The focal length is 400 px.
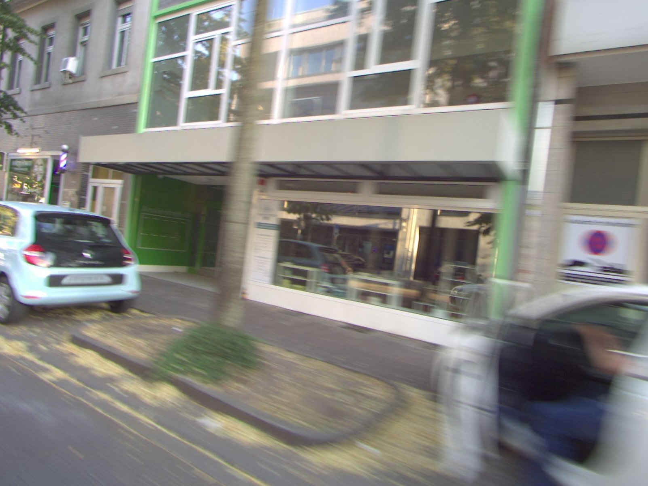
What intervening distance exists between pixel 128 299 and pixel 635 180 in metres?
7.98

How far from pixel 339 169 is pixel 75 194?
972cm

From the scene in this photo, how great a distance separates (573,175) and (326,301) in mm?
4730

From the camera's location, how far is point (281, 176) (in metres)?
7.99

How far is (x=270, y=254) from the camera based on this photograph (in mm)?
8443

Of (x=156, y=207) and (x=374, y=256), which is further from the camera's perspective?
(x=374, y=256)

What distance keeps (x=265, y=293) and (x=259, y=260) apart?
2.31 ft

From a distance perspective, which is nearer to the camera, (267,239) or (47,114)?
(267,239)

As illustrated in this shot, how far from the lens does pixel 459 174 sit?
6.12 metres

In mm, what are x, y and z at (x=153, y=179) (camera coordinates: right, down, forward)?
(-4706, -1692, 11363)

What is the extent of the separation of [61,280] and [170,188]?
267 inches

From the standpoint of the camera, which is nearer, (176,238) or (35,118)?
(176,238)

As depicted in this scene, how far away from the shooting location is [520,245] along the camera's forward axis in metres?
5.77

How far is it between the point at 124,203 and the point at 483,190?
370 inches

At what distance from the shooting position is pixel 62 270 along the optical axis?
549 centimetres

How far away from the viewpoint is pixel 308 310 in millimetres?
7757

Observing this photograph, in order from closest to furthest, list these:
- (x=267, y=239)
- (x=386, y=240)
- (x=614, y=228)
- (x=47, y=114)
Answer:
1. (x=614, y=228)
2. (x=267, y=239)
3. (x=47, y=114)
4. (x=386, y=240)

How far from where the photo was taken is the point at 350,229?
1511 centimetres

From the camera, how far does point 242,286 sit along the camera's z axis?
4.35 meters

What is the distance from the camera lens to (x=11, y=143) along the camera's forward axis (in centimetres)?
1567

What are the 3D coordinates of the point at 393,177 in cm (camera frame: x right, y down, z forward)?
(116, -105, 669)

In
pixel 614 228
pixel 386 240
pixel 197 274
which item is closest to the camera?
pixel 614 228

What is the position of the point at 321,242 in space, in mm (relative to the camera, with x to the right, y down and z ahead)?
(-70, -13, 13593)
